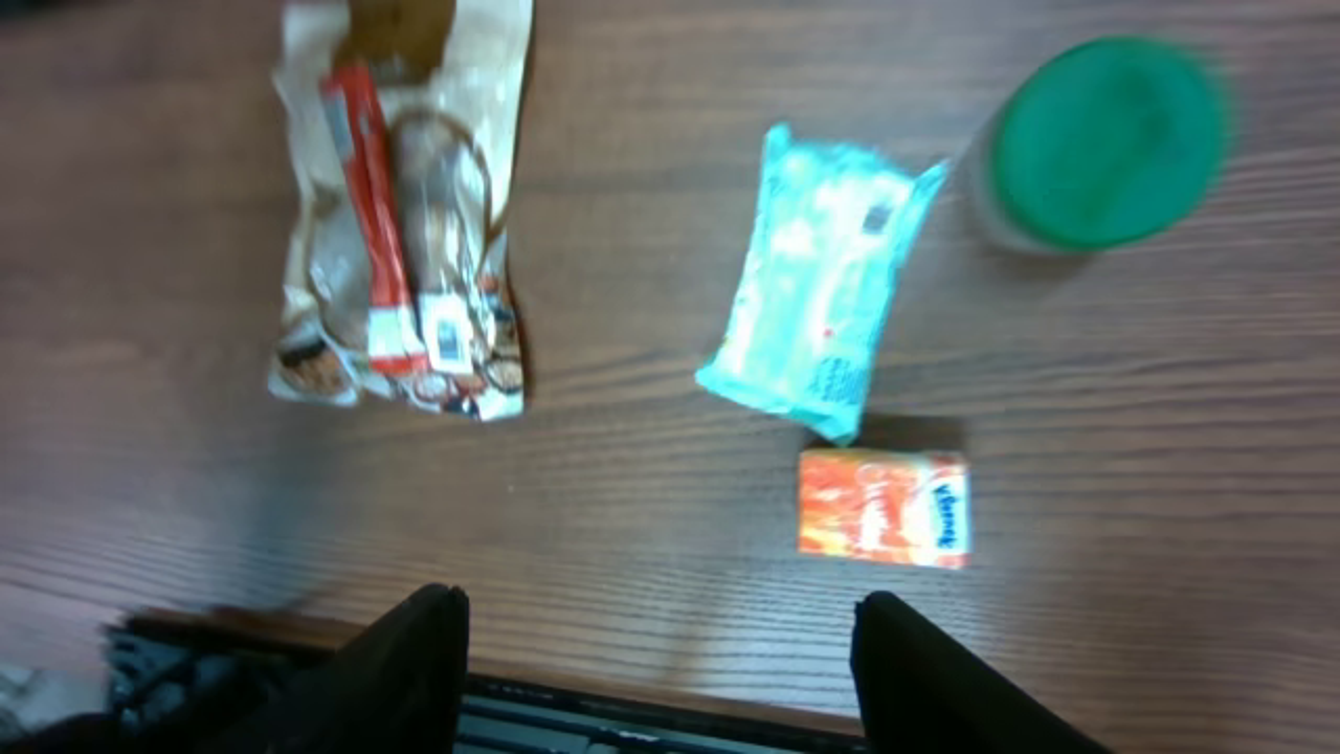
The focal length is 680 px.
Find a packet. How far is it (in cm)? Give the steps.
Position in the image: (844, 206)
Opposite edges: (768, 410), (859, 147)
Span in pixels = √((859 - 768)² + (410 - 147)²) = 278 px
Real span ≈ 12.8 cm
Depth = focal length × real span / span in pixels = 680 × 12.8 / 278 = 31.3 cm
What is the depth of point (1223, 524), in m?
0.29
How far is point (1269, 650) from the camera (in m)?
0.30
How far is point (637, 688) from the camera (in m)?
0.39
